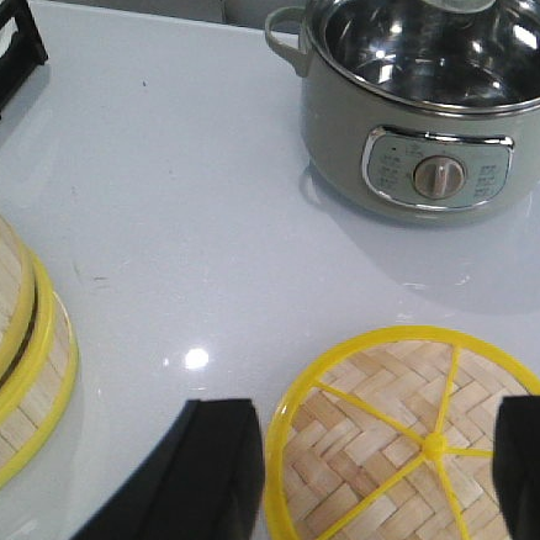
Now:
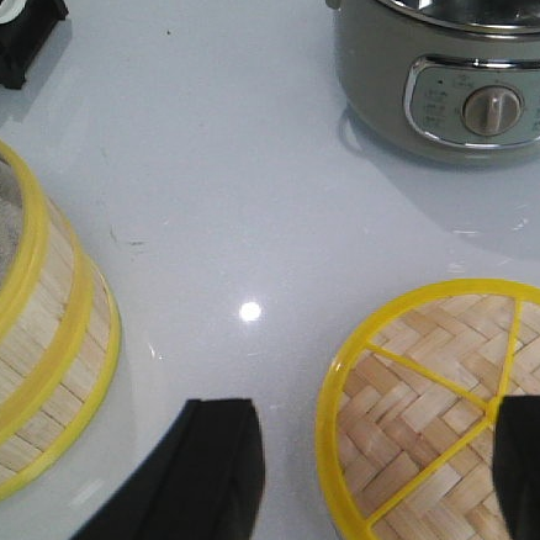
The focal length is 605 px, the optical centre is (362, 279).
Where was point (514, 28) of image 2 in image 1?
[460, 108]
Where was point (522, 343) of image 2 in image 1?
[458, 386]
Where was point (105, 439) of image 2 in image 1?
[55, 465]
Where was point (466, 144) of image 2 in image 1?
[416, 205]
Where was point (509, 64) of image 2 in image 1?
[456, 138]
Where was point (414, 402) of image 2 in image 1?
[357, 437]
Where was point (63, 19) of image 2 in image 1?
[42, 64]
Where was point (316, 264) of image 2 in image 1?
[272, 306]
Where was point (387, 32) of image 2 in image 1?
[349, 102]
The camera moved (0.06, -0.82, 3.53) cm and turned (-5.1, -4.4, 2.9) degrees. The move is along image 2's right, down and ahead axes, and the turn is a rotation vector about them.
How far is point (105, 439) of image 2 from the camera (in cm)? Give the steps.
Same point in image 1: (55, 465)
Lens distortion: small
Corrected for the turn = (55, 465) rotated by (5.1, 4.4, -2.9) degrees = (125, 415)
Disparity in y = 415 − 439 = -24 px
Pixels from centre = 415 − 279 = 136 px
Depth = (focal length × move down − pixels from centre × move ahead) / disparity = (605 × (-0.82) − 136 × 3.53) / (-24) = (-496.1 − 480.08) / (-24) = -976.18 / (-24) = 40.7 cm
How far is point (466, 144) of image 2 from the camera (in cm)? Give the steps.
Same point in image 1: (416, 205)
Lens distortion: small
Corrected for the turn = (416, 205) rotated by (5.1, 4.4, -2.9) degrees = (459, 145)
Disparity in x = 459 − 466 = -7 px, too small to triangulate
Depth by eye ≈ 46.3 cm
